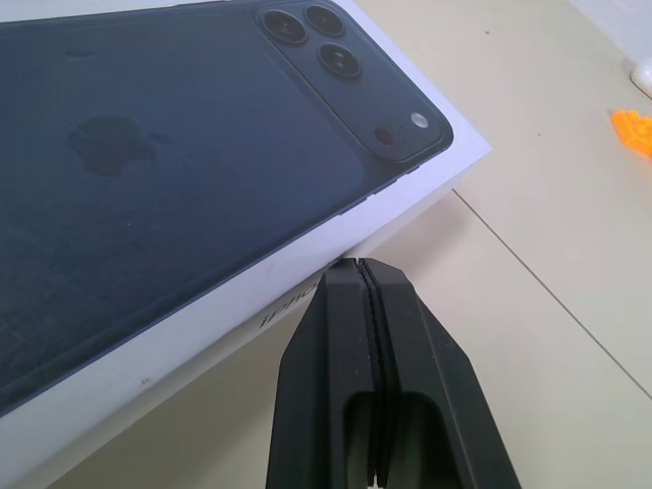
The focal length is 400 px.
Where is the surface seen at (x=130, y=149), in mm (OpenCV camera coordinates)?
(-43, -22, 91)

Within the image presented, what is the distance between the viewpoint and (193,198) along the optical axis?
3.54 inches

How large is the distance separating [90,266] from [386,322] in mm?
56

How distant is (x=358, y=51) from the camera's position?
14.1cm

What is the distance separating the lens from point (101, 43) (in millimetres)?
102

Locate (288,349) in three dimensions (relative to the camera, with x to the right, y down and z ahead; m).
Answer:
(-0.005, 0.018, 0.067)

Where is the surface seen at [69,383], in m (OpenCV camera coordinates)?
(-0.043, 0.024, 0.068)

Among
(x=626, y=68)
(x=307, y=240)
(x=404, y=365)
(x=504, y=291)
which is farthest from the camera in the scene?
(x=626, y=68)

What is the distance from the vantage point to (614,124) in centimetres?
31.2

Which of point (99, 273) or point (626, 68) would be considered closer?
point (99, 273)

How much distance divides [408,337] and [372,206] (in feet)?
0.159

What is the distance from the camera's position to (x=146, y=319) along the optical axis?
75 mm

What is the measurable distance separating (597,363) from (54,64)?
0.748 ft

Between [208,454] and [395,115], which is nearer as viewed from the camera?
[208,454]

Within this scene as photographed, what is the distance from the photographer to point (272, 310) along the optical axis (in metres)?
0.091

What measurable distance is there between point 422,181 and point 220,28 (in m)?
0.076

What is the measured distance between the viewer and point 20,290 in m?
0.070

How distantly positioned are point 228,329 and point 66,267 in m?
0.032

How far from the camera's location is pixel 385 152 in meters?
0.120

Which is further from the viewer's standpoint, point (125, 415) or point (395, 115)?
point (395, 115)

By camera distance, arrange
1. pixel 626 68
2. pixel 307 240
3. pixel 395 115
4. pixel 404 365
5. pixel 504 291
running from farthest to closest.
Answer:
pixel 626 68
pixel 504 291
pixel 395 115
pixel 307 240
pixel 404 365

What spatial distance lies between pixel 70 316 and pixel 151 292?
14mm

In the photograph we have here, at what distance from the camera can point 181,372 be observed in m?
0.078
